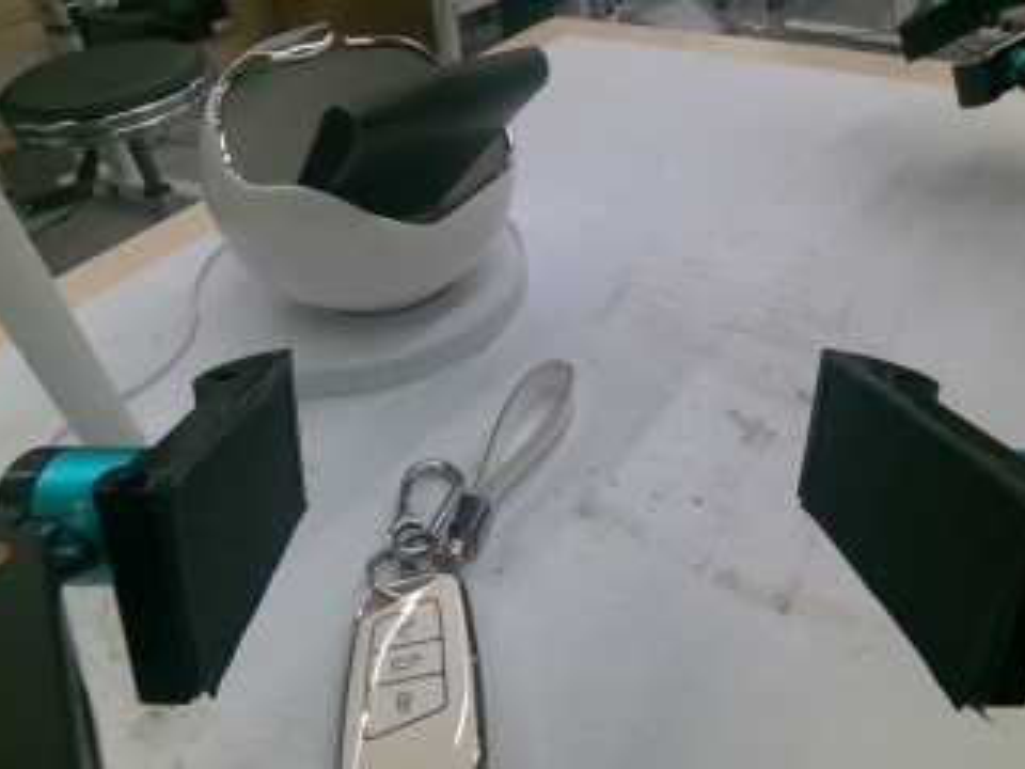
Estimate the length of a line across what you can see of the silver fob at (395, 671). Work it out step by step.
True span ≈ 3.6 cm
Endpoints: (350, 671), (475, 671)
Span in the image = 475 − 350 = 125 px
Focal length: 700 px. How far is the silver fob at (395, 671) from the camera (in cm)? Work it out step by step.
Depth = focal length × true span ÷ span in the image = 700 × 3.6 ÷ 125 = 20.2 cm
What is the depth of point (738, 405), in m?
0.28
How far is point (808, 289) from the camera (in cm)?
33.7
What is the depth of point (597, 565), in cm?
23.1
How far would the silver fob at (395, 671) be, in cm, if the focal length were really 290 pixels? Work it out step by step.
Depth = focal length × true span ÷ span in the image = 290 × 3.6 ÷ 125 = 8.4 cm
